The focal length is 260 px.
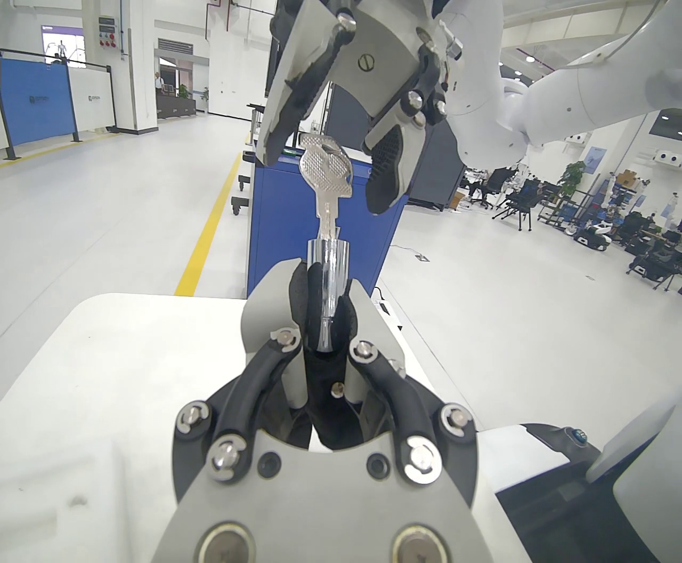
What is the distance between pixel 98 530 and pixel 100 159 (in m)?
4.414

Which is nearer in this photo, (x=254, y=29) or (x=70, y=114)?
(x=70, y=114)

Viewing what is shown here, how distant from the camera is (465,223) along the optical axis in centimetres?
428.0

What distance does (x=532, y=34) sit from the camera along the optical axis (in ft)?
14.353

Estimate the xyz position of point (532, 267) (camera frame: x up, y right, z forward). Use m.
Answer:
(0.231, 2.590, 3.105)

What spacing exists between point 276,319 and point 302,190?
3.065 feet

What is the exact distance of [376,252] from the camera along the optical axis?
1.188 metres

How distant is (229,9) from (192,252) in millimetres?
6682

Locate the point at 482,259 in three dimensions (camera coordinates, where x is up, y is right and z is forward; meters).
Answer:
(0.323, 1.881, 3.022)

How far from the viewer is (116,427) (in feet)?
0.921

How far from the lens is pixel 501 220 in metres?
4.975

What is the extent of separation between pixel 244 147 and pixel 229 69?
252.1cm

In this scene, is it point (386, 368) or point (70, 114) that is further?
point (70, 114)

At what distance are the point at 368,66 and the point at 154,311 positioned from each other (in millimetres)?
485

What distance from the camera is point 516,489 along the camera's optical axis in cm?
54.2

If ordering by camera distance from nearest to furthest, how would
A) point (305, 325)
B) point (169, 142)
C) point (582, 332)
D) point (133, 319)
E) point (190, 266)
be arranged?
point (305, 325)
point (133, 319)
point (190, 266)
point (582, 332)
point (169, 142)

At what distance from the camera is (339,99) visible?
3.656 m

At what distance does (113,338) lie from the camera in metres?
0.381

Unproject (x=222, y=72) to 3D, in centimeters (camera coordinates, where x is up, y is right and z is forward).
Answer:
(508.9, -247.4, 577.6)

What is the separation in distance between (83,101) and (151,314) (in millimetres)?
5502

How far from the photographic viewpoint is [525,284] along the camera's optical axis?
264.3 centimetres

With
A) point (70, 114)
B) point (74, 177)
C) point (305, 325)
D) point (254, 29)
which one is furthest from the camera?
point (254, 29)

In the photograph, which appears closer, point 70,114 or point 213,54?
point 70,114
